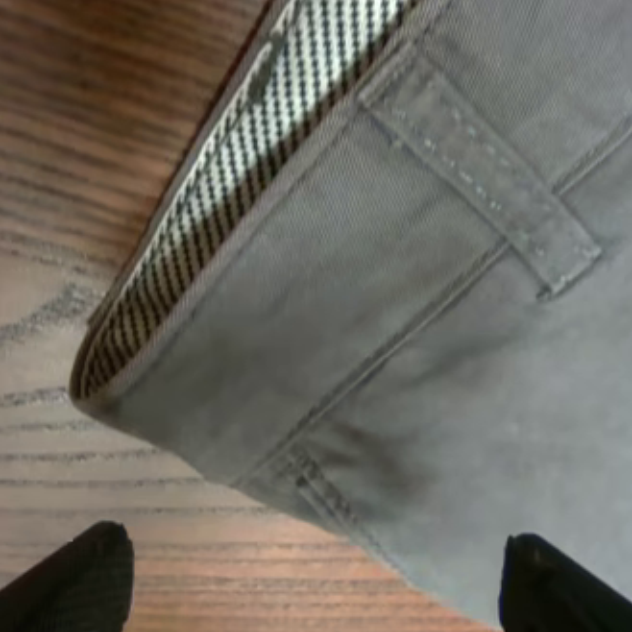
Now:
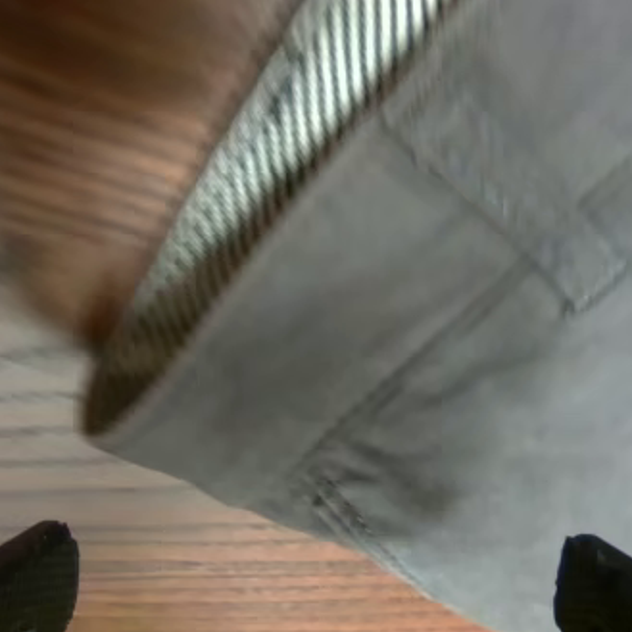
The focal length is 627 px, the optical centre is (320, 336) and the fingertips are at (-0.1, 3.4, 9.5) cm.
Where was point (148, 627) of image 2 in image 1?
out of view
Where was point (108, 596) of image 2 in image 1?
[149, 608]
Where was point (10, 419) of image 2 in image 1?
[65, 445]
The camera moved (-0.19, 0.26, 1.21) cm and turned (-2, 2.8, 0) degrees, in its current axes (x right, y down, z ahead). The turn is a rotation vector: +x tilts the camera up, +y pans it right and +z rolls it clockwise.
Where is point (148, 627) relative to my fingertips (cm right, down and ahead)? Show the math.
Match in image 1: out of view, so can't triangulate
Depth ≈ 15.5 cm
Right of the camera = (x − centre x) × depth / focal length = (148 − 320) × 15.5 / 627 = -4.3 cm
Down from the camera = (y − centre y) × depth / focal length = (627 − 336) × 15.5 / 627 = 7.2 cm
Offset = (right, down, depth) − fingertips = (-4.3, 7.2, 15.5) − (-0.1, 3.4, 9.5) = (-4.2, 3.8, 6.0) cm
Would closing now pinch that exact spot? no
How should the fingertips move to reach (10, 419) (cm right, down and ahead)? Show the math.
Match in image 1: (65, 445)
Lens distortion: small
Corrected for the turn = (65, 445) rotated by (2, -2.8, 0) degrees = (30, 425)
Disparity in x = 30 − 10 = 20 px
Pixels from centre = 30 − 320 = -290 px
Depth = (focal length × move right − pixels from centre × move ahead) / disparity = (627 × (-0.19) − (-290) × 1.21) / 20 = (-119.13 − (-350.9)) / 20 = 231.77 / 20 = 11.6 cm
Right of the camera = (x − centre x) × depth / focal length = (10 − 320) × 11.6 / 627 = -5.7 cm
Down from the camera = (y − centre y) × depth / focal length = (419 − 336) × 11.6 / 627 = 1.5 cm
Offset = (right, down, depth) − fingertips = (-5.7, 1.5, 11.6) − (-0.1, 3.4, 9.5) = (-5.6, -1.9, 2.1) cm
Would closing now pinch that exact spot? no
